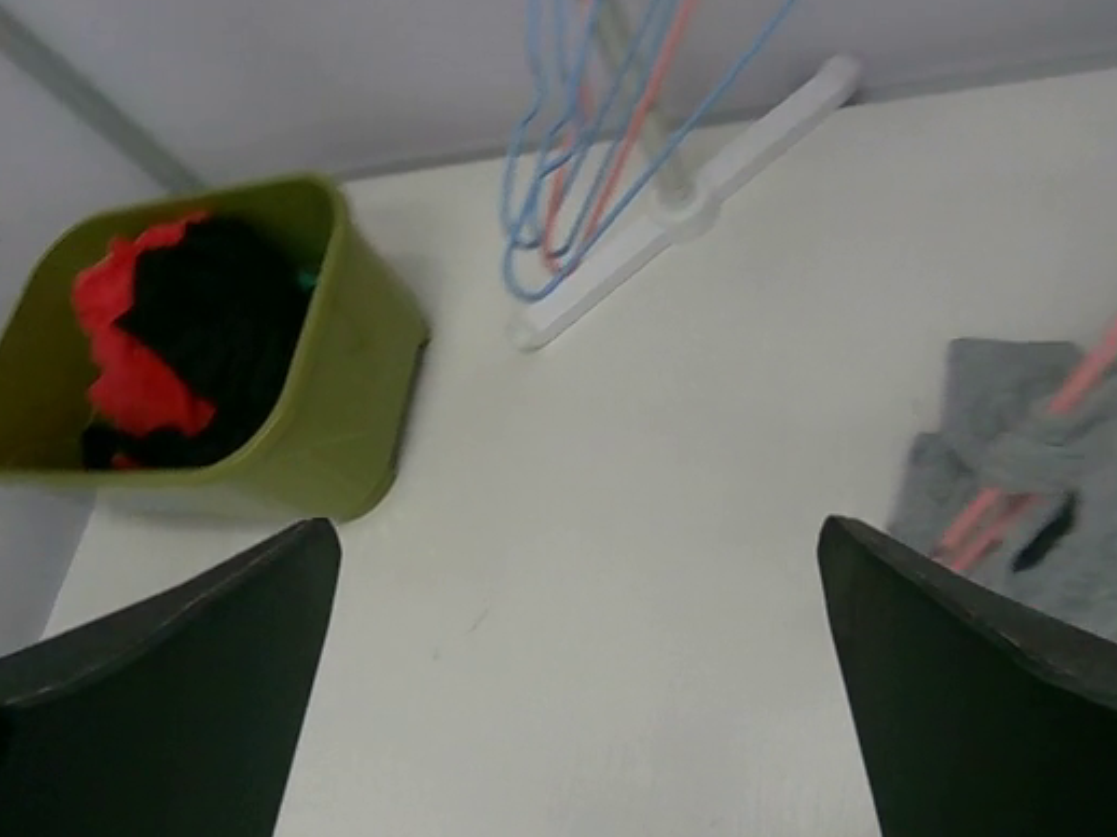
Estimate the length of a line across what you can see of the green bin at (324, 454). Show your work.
Physical size ≈ 39.2 cm
Edges: (8, 327), (418, 356)
Size in pixels = √((418 - 8)² + (356 - 327)²) = 411 px
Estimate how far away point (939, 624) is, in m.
0.102
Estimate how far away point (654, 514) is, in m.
0.633
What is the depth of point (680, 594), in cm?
59.9
